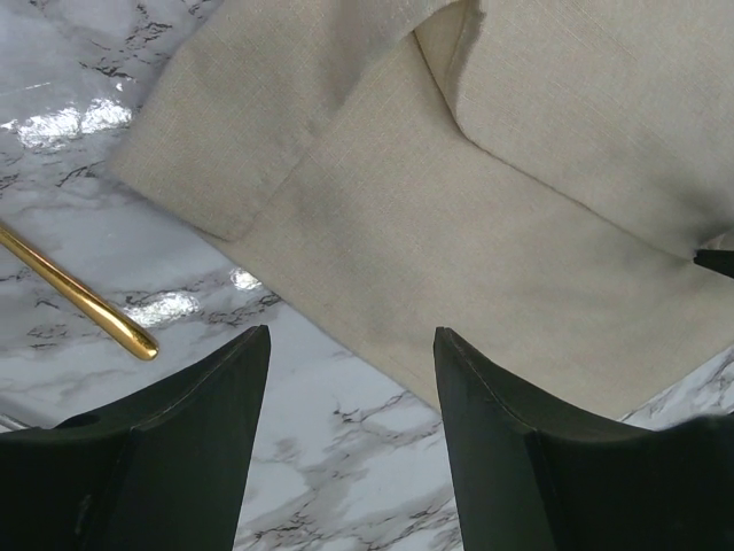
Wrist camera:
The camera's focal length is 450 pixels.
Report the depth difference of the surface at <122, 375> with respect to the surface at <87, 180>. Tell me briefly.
Close to 1.2 in.

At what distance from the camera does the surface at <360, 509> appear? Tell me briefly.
Close to 11.7 in.

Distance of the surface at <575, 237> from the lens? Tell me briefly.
11.4 in, roughly.

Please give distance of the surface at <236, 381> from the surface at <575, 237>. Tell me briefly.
About 9.8 in.

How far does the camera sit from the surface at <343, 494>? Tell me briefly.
It's roughly 11.3 in from the lens.

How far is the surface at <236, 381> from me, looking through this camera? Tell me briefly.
The depth is 4.4 in.

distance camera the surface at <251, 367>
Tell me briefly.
5.0 in from the camera.

